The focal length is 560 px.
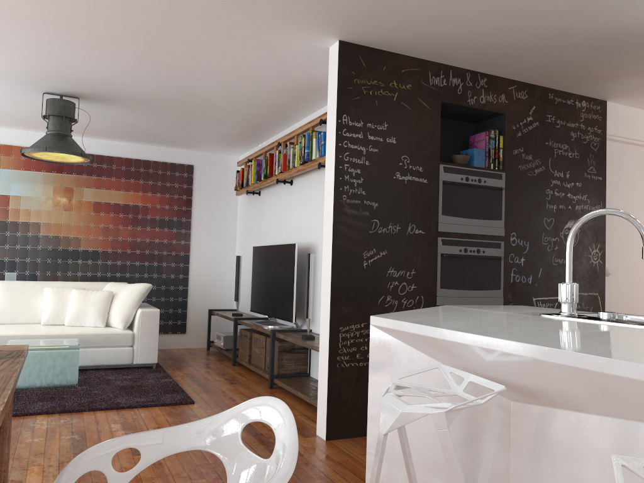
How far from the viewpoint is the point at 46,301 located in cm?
550

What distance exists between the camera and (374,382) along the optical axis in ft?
7.10

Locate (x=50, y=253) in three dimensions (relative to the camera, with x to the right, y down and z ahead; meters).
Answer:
(-3.11, 0.14, 6.39)

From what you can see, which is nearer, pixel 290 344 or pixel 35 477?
pixel 35 477

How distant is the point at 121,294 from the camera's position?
5641 mm

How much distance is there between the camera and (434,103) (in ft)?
12.6

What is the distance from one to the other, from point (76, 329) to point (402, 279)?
3.29 metres

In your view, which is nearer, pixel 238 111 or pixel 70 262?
pixel 238 111

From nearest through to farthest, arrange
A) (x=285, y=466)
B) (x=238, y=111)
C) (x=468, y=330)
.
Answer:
1. (x=285, y=466)
2. (x=468, y=330)
3. (x=238, y=111)

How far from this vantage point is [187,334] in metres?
7.03

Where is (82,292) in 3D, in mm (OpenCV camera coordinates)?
(-2390, 504, 5557)

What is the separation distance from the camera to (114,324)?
17.8 feet

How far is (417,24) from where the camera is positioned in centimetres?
328

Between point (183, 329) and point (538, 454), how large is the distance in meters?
5.95

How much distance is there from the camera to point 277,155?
559 cm

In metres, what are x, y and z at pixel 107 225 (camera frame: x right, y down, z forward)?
(-2.56, -0.19, 6.66)

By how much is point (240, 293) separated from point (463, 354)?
5515mm

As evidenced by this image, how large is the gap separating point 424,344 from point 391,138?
2051 millimetres

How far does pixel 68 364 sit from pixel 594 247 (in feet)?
14.3

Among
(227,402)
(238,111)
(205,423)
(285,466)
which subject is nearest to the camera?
(285,466)

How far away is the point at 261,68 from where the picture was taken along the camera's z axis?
161 inches

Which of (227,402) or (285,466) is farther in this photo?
(227,402)

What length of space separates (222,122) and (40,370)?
2831 millimetres
